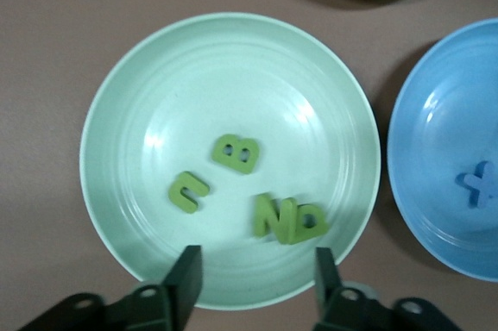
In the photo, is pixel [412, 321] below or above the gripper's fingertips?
below
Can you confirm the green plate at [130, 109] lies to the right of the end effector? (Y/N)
N
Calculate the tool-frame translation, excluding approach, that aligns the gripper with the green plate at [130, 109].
left by 9.1 cm, up by 8.2 cm
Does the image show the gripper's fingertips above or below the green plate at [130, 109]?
below
